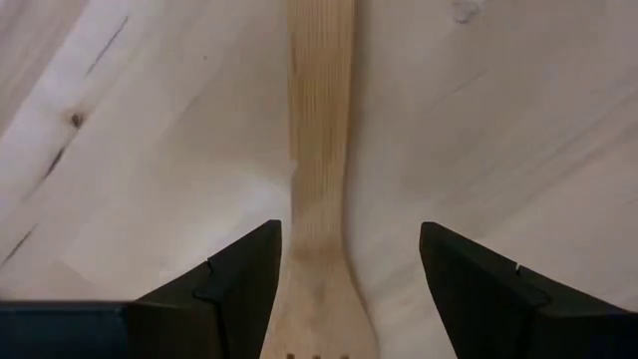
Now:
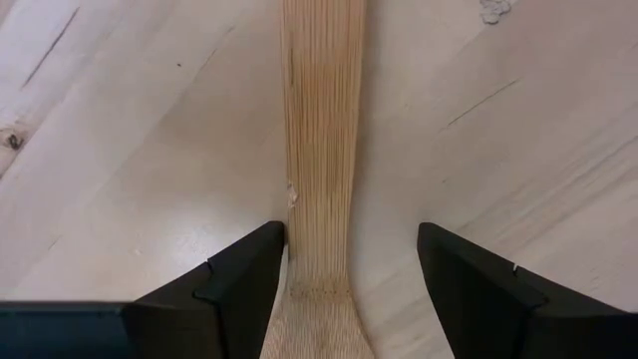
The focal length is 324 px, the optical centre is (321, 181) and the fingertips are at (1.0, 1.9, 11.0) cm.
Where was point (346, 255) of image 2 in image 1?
[341, 223]
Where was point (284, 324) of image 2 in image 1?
[288, 280]
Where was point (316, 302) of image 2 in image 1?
[314, 262]
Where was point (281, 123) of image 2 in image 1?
[282, 102]
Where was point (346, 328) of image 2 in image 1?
[342, 289]
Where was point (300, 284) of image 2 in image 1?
[301, 245]
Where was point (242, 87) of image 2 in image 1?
[253, 74]
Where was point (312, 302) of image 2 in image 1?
[311, 261]
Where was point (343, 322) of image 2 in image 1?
[339, 283]
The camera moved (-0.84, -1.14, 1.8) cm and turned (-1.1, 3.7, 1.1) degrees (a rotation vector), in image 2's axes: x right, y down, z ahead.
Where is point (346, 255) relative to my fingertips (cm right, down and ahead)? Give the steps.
In image 1: (341, 223)
Lens distortion: small
With the camera's turn undone = (341, 223) rotated by (1.1, -3.7, -1.1) degrees = (321, 216)
Shift in y = 216 - 255 = -39 px
Pixels from centre = 216 - 181 = 35 px
Depth = (focal length × move down - pixels from centre × move ahead) / shift = (324 × (-1.14) - 35 × 1.8) / (-39) = (-369.36 - 63) / (-39) = -432.36 / (-39) = 11.1 cm
Right of the camera = (x - centre x) × depth / focal length = (346 - 321) × 11.1 / 324 = 0.9 cm
Down from the camera = (y - centre y) × depth / focal length = (255 - 181) × 11.1 / 324 = 2.5 cm
Offset = (right, down, depth) - fingertips = (0.9, 2.5, 11.1) - (1.0, 1.9, 11.0) = (-0.1, 0.6, 0.1) cm
Would the fingertips close on that exact spot? yes
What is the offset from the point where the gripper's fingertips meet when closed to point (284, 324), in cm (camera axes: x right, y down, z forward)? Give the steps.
In image 1: (288, 280)
Lens distortion: small
With the camera's turn undone = (288, 280) rotated by (1.1, -3.7, -1.1) degrees = (269, 275)
Shift in y = 275 - 324 = -49 px
Pixels from centre = 275 - 181 = 94 px
Depth = (focal length × move down - pixels from centre × move ahead) / shift = (324 × (-1.14) - 94 × 1.8) / (-49) = (-369.36 - 169.2) / (-49) = -538.56 / (-49) = 11.0 cm
Right of the camera = (x - centre x) × depth / focal length = (284 - 321) × 11.0 / 324 = -1.3 cm
Down from the camera = (y - centre y) × depth / focal length = (324 - 181) × 11.0 / 324 = 4.9 cm
Offset = (right, down, depth) - fingertips = (-1.3, 4.9, 11.0) - (1.0, 1.9, 11.0) = (-2.3, 3.0, 0.0) cm
Would the fingertips close on that exact spot? no
